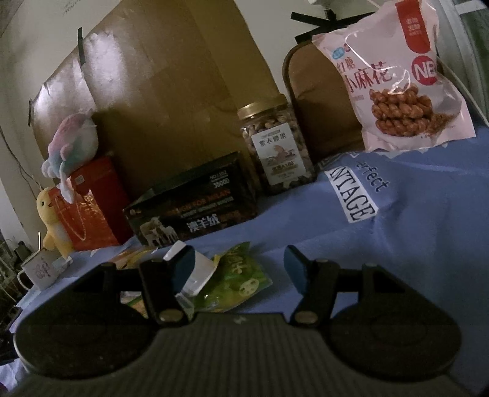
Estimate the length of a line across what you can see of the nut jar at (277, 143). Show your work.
Real size ~ 8.7 cm
Edges: (250, 154), (302, 135)
Size in the image = sqrt((302 - 250)**2 + (154 - 135)**2) = 55 px
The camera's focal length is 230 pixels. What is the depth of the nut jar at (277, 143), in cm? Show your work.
Depth = focal length * real size / size in the image = 230 * 8.7 / 55 = 36.4 cm
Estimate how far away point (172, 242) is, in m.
0.338
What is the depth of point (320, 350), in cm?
4.2
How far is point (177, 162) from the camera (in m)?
0.483
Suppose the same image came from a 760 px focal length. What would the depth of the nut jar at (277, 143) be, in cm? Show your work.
Depth = focal length * real size / size in the image = 760 * 8.7 / 55 = 120.2 cm
